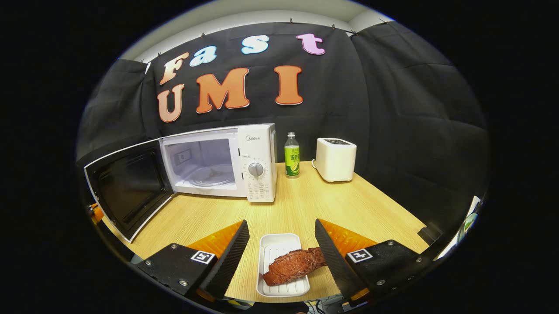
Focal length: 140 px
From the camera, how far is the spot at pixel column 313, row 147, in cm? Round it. Around 79 cm.
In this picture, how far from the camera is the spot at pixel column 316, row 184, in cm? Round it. Around 50 cm.
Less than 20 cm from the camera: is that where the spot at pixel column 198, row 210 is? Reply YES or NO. NO.
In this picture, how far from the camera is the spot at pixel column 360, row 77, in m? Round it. Around 0.62 m.
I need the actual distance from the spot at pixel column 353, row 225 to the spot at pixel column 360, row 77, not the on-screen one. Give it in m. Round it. Around 0.92 m.
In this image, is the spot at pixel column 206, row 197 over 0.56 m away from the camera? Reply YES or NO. NO.
